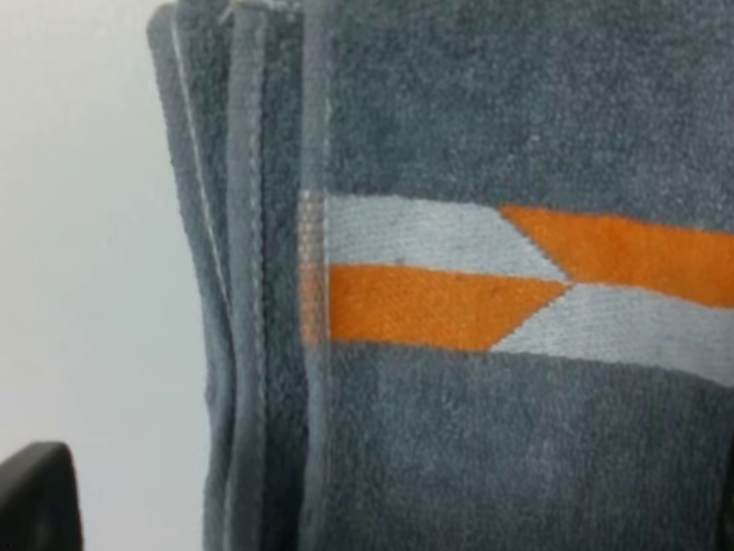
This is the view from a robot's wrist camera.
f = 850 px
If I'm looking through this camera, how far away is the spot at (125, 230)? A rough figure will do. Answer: 18 cm
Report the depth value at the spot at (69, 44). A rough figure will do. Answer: 17 cm
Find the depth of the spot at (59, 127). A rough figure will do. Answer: 17 cm
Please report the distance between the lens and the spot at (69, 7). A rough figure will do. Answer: 17 cm
